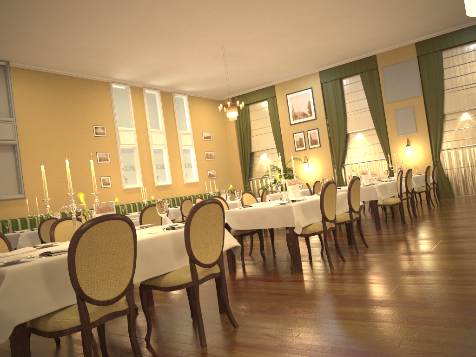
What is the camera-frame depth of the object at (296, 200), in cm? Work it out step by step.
Edge pixels: (288, 201), (307, 198)
Actual size parallel to the image plane ≈ 22.1 cm
Size in the image = sqrt((307 - 288)^2 + (201 - 198)^2) = 19 px
Focal length ≈ 410 px
Distance from the camera = focal length * actual size / size in the image = 410 * 22.1 / 19 = 476.9 cm
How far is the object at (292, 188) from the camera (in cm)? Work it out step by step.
Edge pixels: (291, 179), (295, 199)
Actual size parallel to the image plane ≈ 27.6 cm
Size in the image = sqrt((295 - 291)^2 + (199 - 179)^2) = 20 px
Distance from the camera = focal length * actual size / size in the image = 410 * 27.6 / 20 = 565.8 cm
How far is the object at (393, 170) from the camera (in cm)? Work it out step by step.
Edge pixels: (391, 164), (392, 177)
Actual size parallel to the image plane ≈ 32.9 cm
Size in the image = sqrt((392 - 391)^2 + (177 - 164)^2) = 13 px
Distance from the camera = focal length * actual size / size in the image = 410 * 32.9 / 13 = 1037.6 cm
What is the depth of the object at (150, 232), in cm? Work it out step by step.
Edge pixels: (141, 233), (158, 232)
Actual size parallel to the image plane ≈ 12.7 cm
Size in the image = sqrt((158 - 141)^2 + (233 - 232)^2) = 17 px
Distance from the camera = focal length * actual size / size in the image = 410 * 12.7 / 17 = 306.3 cm
